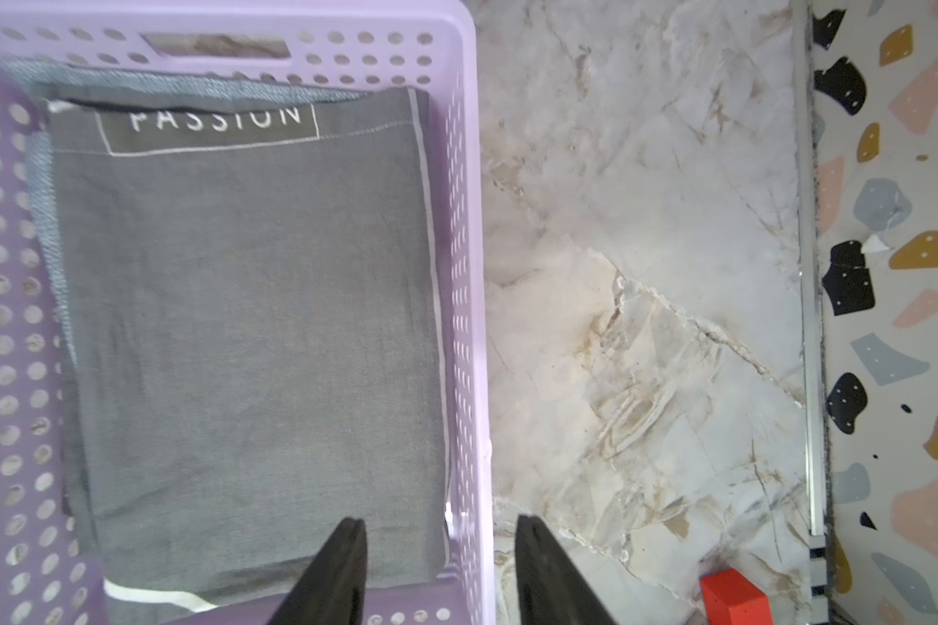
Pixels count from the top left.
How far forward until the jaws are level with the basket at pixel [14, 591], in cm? 3.9 cm
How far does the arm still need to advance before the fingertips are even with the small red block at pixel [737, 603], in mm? 88 mm
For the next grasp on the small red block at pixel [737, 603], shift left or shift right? right
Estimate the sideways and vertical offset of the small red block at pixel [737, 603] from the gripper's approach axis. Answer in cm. 20.3 cm right; 18.6 cm down
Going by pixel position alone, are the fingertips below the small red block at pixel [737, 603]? no
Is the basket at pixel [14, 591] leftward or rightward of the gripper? left
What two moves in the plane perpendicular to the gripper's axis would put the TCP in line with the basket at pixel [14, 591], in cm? 20.4 cm left; 9.5 cm down
